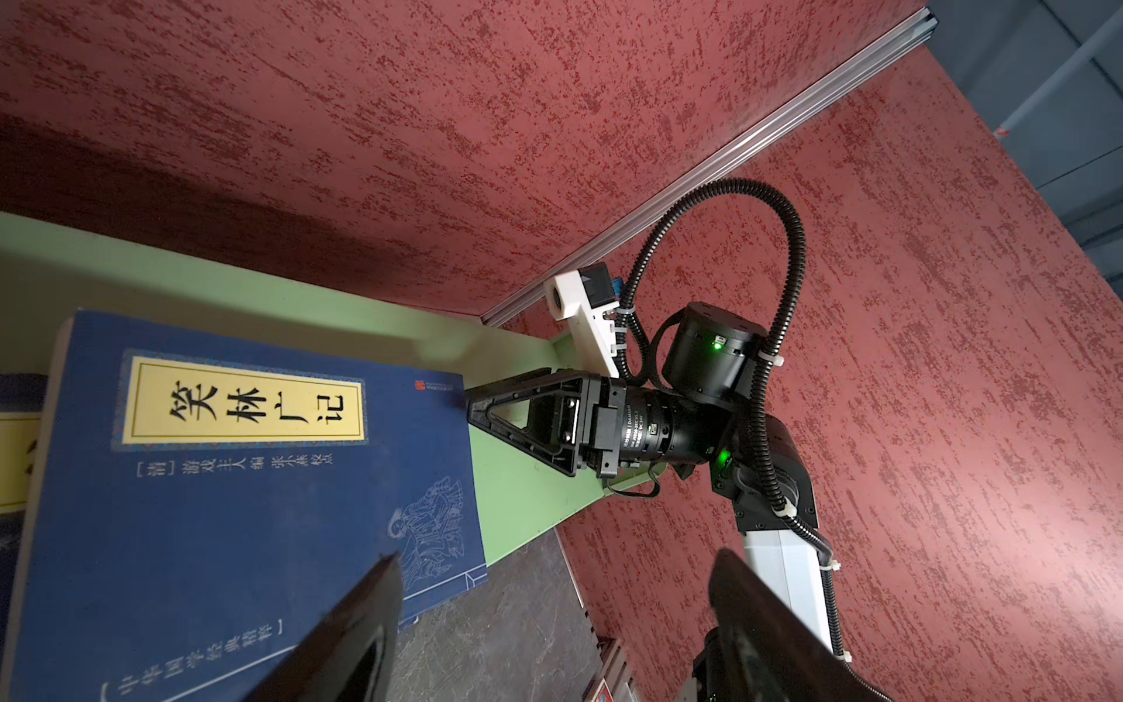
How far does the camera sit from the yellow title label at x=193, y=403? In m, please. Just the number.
0.152

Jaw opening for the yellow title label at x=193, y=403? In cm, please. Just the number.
2.9

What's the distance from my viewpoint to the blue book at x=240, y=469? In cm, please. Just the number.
15.7

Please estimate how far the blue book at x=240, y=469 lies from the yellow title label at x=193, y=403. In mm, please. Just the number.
29

